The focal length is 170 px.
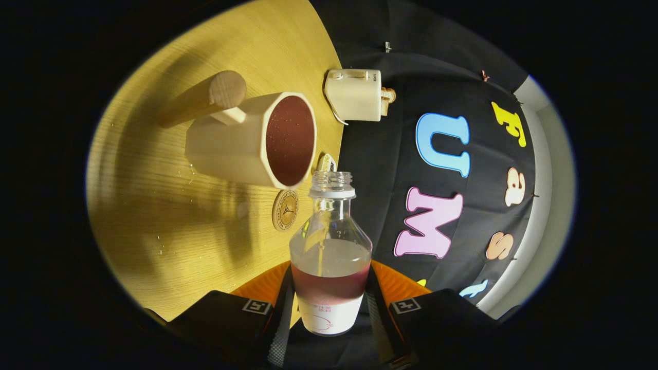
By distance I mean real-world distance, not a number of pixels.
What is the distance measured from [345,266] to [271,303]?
0.174 feet

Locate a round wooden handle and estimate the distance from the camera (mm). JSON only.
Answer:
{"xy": [226, 93], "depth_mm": 45}

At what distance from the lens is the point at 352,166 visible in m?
0.702

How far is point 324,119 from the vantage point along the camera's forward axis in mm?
449

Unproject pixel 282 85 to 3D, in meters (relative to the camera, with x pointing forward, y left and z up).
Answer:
(0.238, 0.094, 0.223)

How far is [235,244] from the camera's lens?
6.89 inches

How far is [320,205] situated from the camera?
0.106m

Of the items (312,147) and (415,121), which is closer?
(312,147)

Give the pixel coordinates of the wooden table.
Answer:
(165, 226)

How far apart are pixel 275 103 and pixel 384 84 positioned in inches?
34.34

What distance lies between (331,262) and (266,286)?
50mm

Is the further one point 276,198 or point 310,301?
point 276,198

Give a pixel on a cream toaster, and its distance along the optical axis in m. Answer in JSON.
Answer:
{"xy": [354, 94], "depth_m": 0.374}

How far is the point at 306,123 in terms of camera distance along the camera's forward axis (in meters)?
0.132

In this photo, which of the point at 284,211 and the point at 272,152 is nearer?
the point at 272,152

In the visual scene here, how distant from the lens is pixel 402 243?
675 millimetres

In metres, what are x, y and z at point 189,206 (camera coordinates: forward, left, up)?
(0.120, 0.141, -0.017)

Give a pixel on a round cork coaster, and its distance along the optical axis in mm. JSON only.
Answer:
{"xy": [286, 209], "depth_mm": 280}

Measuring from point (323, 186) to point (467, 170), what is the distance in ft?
2.656

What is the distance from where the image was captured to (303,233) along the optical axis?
108 mm

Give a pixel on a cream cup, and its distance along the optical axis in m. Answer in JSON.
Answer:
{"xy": [241, 142], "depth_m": 0.079}

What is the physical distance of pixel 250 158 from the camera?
0.081 m
